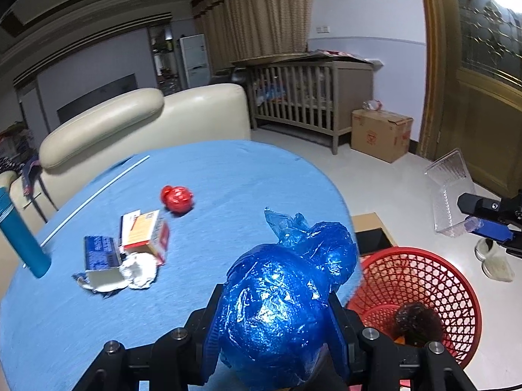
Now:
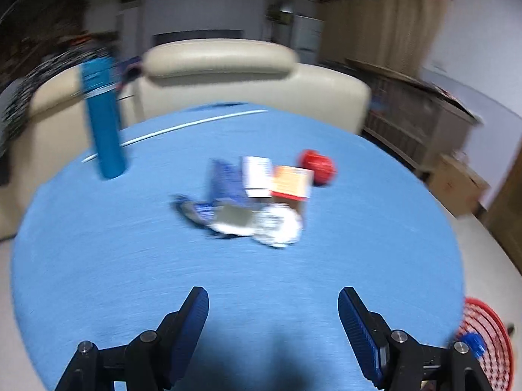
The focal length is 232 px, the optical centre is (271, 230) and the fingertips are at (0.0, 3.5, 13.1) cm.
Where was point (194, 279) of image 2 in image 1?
[100, 333]
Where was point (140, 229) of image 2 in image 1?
[66, 307]
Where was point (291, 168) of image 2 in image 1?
[147, 214]
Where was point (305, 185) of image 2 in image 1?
[152, 227]
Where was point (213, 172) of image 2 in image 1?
[86, 248]
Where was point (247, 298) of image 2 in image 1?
[131, 335]
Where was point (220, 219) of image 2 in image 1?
[99, 283]
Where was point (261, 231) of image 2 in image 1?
[130, 280]
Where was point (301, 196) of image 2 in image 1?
[147, 240]
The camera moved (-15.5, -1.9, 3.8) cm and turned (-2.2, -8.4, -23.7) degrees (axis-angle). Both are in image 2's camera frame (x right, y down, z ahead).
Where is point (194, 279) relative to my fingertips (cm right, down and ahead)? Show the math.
In image 1: (100, 333)
Lens distortion: too large to triangulate
Depth ≈ 23.0 cm
Right of the camera ≈ -8.1 cm
Down from the camera ≈ 5.2 cm
Offset = (right, down, depth) − fingertips = (-8.1, 5.2, 23.0) − (0.0, 3.5, 13.1) = (-8.1, 1.7, 9.9) cm
Would the fingertips close on that exact spot? no
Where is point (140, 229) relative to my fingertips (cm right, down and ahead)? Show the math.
In image 1: (66, 307)
Lens distortion: too large to triangulate
Depth ≈ 27.0 cm
Right of the camera ≈ -17.2 cm
Down from the camera ≈ -0.2 cm
Offset = (right, down, depth) − fingertips = (-17.2, -0.2, 27.0) − (0.0, 3.5, 13.1) = (-17.2, -3.7, 13.9) cm
Would the fingertips close on that exact spot? no
